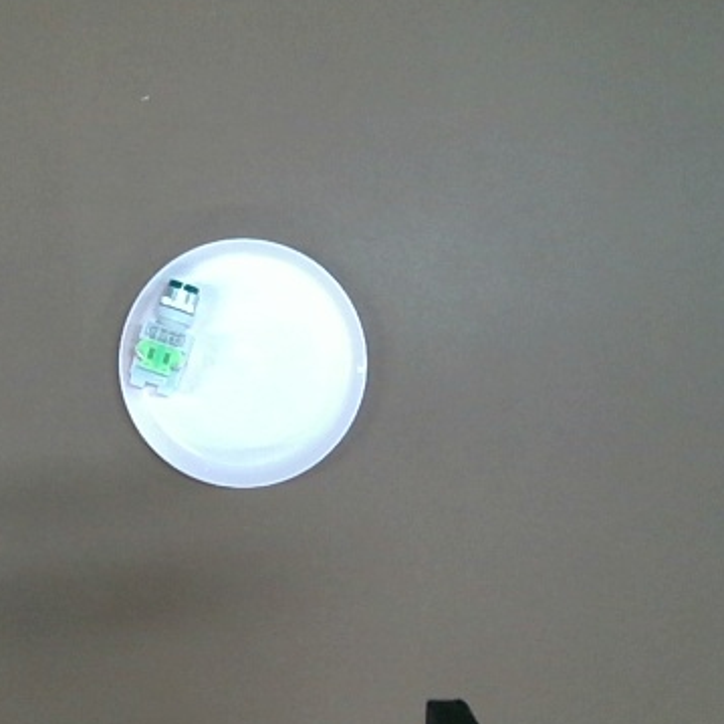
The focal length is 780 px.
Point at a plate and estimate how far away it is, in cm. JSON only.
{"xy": [265, 400], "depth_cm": 59.3}
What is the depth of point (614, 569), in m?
0.604
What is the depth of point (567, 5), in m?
0.565
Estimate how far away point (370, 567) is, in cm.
60.9
